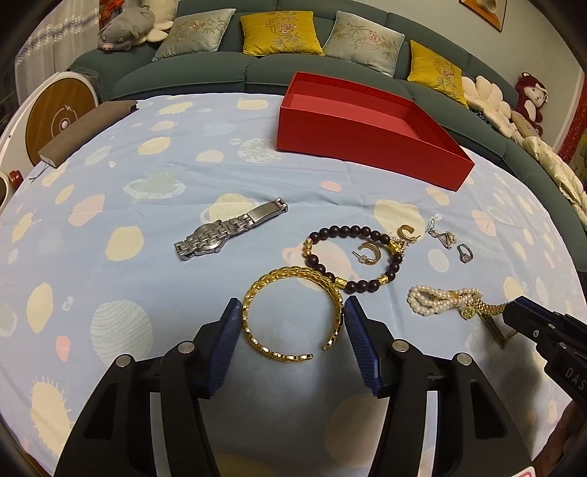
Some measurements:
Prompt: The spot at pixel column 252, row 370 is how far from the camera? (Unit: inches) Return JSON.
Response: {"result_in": 4.1}

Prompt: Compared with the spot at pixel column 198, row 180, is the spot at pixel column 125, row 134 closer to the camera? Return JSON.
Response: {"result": false}

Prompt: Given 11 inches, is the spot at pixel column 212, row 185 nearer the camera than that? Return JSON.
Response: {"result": true}

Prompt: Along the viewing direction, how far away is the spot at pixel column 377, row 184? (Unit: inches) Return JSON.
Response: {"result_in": 8.4}

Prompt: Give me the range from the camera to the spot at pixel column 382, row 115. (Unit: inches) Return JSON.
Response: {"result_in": 14.2}

